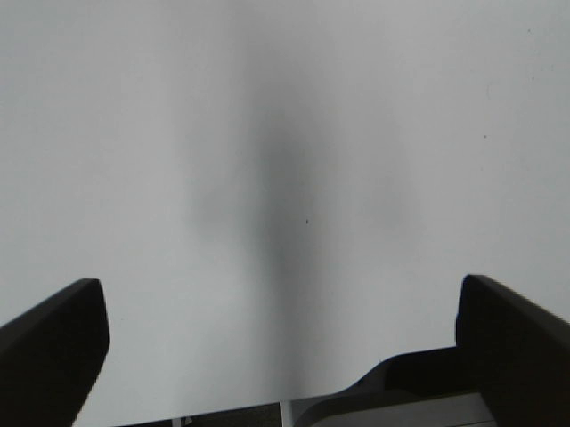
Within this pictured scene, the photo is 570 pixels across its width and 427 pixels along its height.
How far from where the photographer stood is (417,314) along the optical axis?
14.14 inches

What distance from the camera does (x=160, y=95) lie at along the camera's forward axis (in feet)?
1.129

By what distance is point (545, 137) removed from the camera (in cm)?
36.3

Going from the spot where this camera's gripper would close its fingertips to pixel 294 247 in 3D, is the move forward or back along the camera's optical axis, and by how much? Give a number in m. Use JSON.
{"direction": "forward", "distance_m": 0.231}

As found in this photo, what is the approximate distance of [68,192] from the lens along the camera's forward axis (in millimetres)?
341

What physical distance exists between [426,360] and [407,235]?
108 mm

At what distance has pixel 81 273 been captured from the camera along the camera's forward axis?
1.123ft

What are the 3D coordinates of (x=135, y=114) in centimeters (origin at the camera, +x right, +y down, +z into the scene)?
(-11.5, -6.2, 34.3)

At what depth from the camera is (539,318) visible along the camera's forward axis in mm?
94

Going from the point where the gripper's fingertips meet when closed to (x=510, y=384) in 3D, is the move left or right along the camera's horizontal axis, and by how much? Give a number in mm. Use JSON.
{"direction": "right", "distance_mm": 50}

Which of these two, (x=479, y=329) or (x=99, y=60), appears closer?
(x=479, y=329)

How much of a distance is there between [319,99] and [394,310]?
0.181 m

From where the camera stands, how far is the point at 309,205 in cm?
35.2

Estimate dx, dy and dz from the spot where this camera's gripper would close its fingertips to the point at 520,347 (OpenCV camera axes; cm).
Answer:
(5.0, 0.1, -2.7)

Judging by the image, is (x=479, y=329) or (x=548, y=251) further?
(x=548, y=251)

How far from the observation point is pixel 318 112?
351 mm

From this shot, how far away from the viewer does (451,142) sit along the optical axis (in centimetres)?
35.8

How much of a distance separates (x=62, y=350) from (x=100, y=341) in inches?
0.71

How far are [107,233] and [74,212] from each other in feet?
0.097

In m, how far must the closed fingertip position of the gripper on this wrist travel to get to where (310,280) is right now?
0.236

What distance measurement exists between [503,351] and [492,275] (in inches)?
11.49

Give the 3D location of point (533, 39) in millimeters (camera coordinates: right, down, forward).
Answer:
(203, -125, 360)

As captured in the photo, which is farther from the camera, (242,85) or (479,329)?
(242,85)

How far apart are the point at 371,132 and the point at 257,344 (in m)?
0.192

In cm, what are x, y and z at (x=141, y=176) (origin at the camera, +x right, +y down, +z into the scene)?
(-11.1, -1.4, 34.4)
